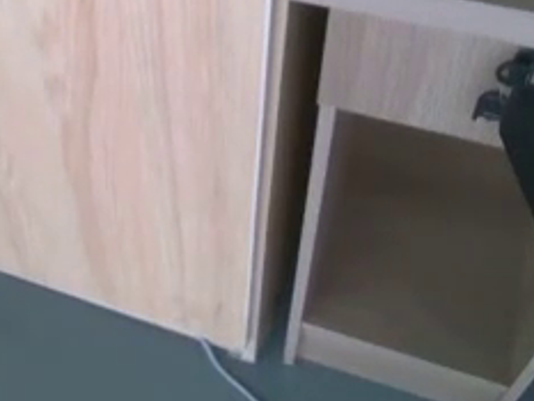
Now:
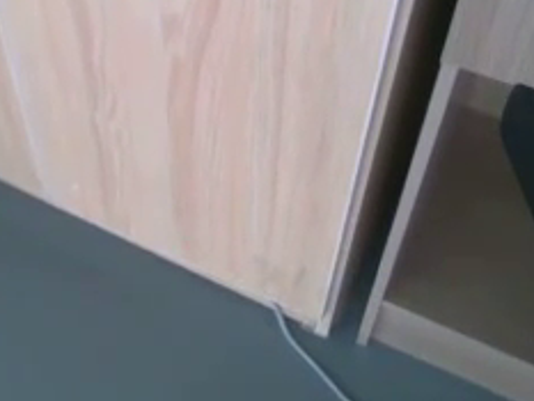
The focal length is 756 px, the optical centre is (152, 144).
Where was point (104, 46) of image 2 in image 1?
out of view
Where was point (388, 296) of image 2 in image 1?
[306, 318]
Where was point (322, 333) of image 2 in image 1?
[249, 358]
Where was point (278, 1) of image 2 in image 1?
[153, 58]
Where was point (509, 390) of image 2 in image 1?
[431, 393]
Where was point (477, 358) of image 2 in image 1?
[397, 367]
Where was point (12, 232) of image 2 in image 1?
out of view
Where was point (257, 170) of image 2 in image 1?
[160, 216]
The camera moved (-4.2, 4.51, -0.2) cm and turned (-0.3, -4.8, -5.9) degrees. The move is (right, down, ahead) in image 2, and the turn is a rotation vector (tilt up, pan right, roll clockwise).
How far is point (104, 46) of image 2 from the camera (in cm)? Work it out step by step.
Same point in image 1: out of view, so can't triangulate
Depth ≈ 73.0 cm
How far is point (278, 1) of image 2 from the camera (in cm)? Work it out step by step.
Same point in image 1: (153, 58)
Lens distortion: small
Corrected for the turn = (153, 58) rotated by (0.3, 4.8, 5.9) degrees = (226, 57)
Shift in y = 57 − 1 = 56 px
Pixels from centre = 57 − 144 = -87 px
Depth = (focal length × move down − pixels from centre × move ahead) / shift = (756 × 4.51 − (-87) × (-0.2)) / 56 = (3409.56 − 17.4) / 56 = 3392.16 / 56 = 60.6 cm
